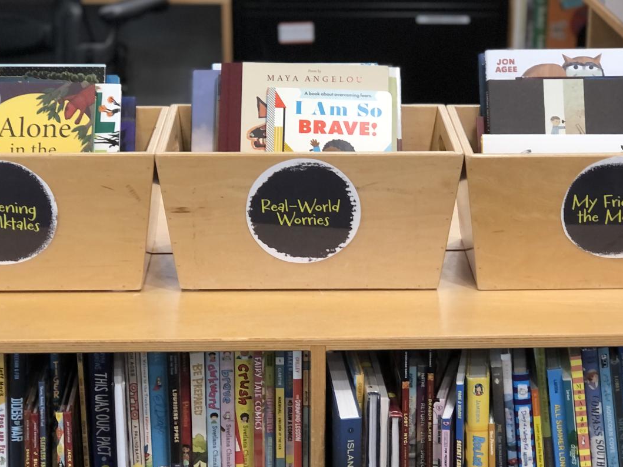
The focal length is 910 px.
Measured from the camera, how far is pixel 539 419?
1.31m

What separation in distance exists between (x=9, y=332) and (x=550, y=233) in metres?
0.74

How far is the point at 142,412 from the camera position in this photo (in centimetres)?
133

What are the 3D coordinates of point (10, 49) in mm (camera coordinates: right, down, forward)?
(-1011, -618, 3067)

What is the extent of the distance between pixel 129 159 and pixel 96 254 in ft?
0.51

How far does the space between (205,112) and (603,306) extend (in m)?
0.65

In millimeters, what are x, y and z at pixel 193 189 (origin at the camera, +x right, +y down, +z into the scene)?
(-157, -59, 1212)

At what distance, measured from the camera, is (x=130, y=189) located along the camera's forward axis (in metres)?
1.22

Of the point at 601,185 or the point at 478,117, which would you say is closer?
the point at 601,185

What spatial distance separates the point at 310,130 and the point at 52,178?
0.36 m

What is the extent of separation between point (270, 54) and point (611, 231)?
2532 mm

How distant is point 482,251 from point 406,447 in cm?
31

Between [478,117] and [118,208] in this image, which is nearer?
[118,208]

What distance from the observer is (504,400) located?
4.28 ft

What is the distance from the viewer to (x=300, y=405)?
1309 mm

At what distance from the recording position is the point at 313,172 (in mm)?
1209

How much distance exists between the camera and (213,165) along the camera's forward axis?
47.1 inches

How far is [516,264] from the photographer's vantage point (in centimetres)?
127

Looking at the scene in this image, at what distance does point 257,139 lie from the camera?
1.32 metres

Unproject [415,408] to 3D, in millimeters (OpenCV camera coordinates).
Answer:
(150, 253, 1318)
